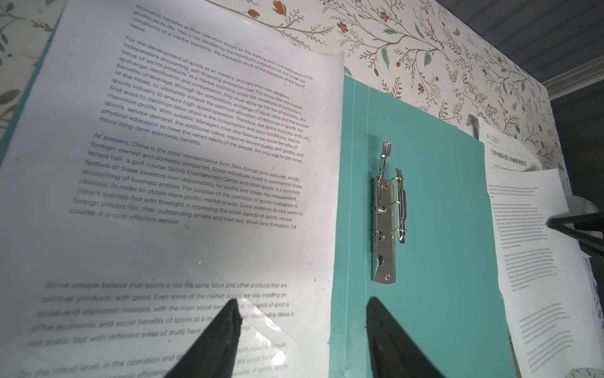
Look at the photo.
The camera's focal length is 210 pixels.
Operator: Splitting the image down the middle, would the left piece hold more or less of the teal folder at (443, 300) than the right piece?
Robot: less
Operator: For a grab at the centre of this view, which way should the robot correct to get the teal folder, right or left?
Robot: right
